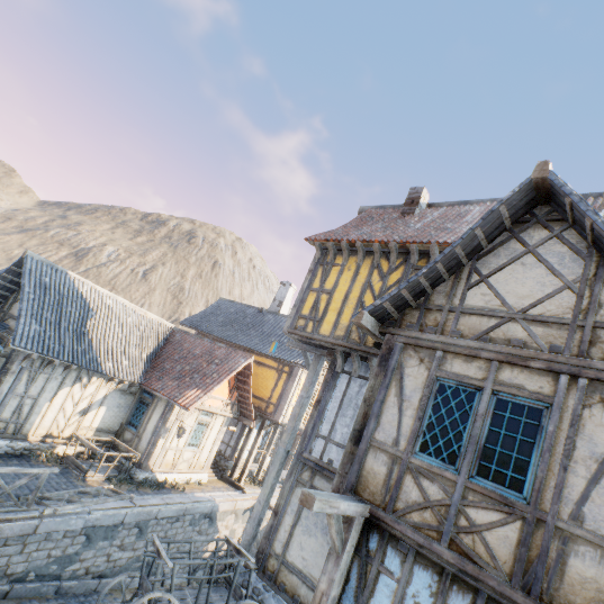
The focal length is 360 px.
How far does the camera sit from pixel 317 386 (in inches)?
835

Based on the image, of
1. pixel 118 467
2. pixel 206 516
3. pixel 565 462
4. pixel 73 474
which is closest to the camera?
pixel 565 462

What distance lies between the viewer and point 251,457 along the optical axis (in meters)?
18.7

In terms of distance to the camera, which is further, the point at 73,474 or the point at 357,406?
the point at 73,474

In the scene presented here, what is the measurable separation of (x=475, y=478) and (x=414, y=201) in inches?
367

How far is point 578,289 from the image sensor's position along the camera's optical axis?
17.5 ft

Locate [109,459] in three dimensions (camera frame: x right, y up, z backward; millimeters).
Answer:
(-7660, -6290, -13807)

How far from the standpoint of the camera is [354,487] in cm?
594

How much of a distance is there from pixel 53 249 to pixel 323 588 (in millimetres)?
89206

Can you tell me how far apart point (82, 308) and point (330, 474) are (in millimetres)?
11688

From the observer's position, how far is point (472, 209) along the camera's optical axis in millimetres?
10889

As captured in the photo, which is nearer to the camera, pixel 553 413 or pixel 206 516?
pixel 553 413

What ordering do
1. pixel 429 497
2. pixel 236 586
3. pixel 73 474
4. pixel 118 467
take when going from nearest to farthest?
pixel 429 497 → pixel 236 586 → pixel 73 474 → pixel 118 467

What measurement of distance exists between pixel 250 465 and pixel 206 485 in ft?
9.04

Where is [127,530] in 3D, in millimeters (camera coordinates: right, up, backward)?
(-5711, -7487, -11261)

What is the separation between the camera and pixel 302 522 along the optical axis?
852 cm

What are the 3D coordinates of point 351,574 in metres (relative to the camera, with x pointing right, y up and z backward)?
(0.78, -4.33, -5.53)

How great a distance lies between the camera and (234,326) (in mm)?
22741

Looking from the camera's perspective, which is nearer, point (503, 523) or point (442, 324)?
point (503, 523)

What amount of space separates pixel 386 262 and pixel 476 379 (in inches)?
193

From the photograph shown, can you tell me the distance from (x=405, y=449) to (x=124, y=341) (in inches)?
540

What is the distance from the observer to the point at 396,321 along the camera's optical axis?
23.0ft

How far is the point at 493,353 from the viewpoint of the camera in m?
5.60
